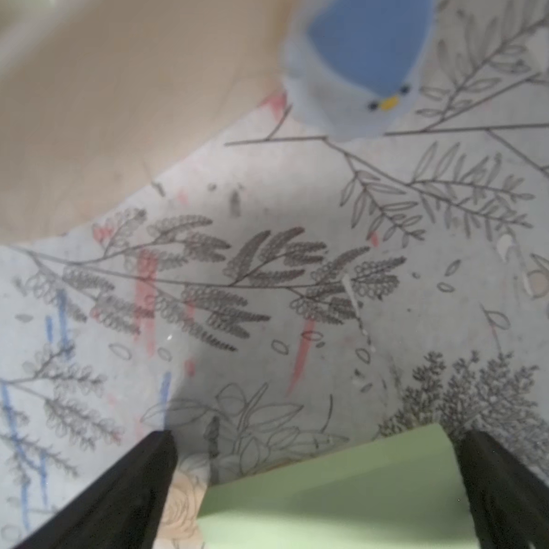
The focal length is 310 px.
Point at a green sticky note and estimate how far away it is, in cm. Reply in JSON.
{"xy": [378, 494], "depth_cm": 8.9}
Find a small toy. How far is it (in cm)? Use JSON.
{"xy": [356, 42], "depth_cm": 4.8}
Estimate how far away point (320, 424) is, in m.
0.097
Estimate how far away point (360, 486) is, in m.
0.089
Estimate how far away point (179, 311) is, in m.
0.092
